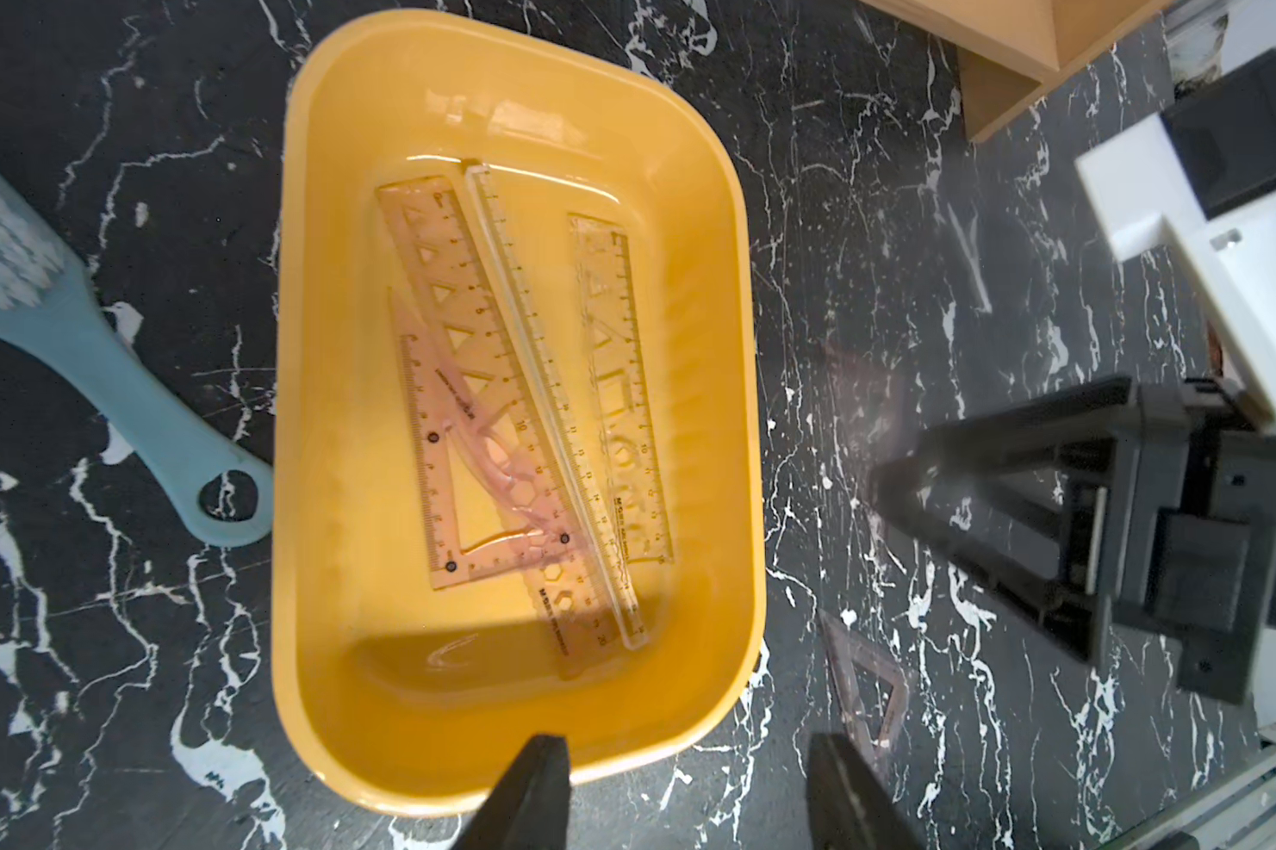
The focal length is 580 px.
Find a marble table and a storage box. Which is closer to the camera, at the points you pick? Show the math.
Marble table: pixel (870, 201), depth ≈ 37.5 cm
Storage box: pixel (305, 380), depth ≈ 17.4 cm
Depths: 17.4 < 37.5
Closer: storage box
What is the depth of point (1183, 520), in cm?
16.9
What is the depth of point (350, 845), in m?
0.215
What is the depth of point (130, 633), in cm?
19.2
